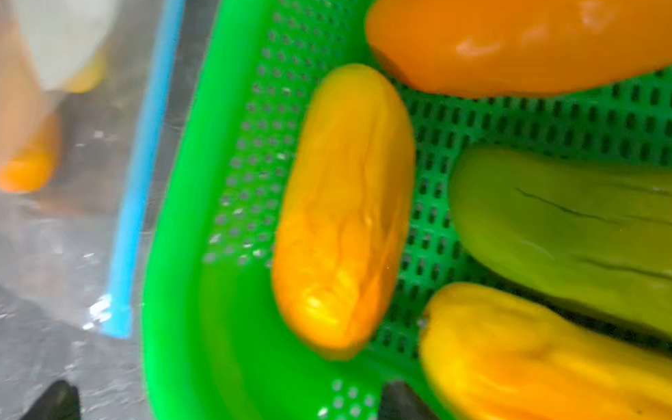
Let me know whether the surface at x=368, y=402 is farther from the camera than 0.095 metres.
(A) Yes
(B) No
A
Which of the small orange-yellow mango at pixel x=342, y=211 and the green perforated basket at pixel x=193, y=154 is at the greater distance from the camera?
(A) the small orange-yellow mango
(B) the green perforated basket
A
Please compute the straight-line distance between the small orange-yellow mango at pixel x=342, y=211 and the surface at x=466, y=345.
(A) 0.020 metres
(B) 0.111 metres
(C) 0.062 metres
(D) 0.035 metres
C
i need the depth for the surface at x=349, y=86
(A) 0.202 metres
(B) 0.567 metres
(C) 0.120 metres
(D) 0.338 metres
A
